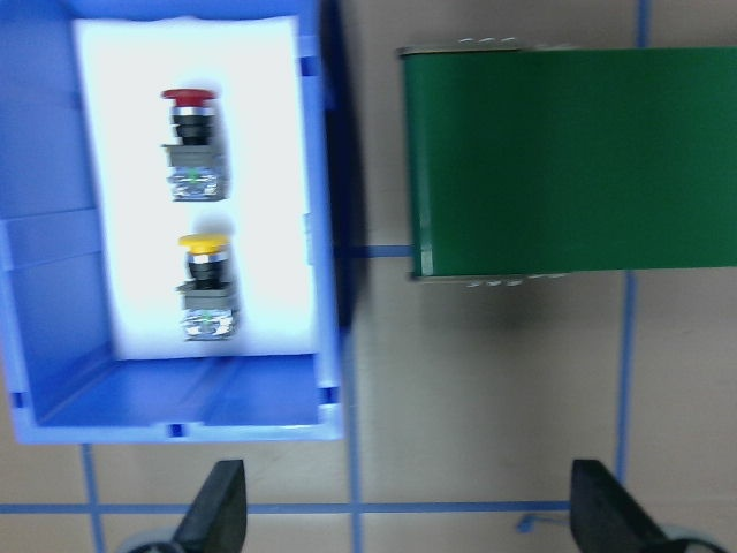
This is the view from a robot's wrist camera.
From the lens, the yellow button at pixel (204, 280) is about 407 mm away.
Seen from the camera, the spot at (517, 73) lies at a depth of 343 mm.
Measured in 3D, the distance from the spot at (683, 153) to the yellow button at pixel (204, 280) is 349 mm.
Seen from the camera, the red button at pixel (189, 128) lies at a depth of 387 mm.
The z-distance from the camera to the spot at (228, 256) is 409 mm.
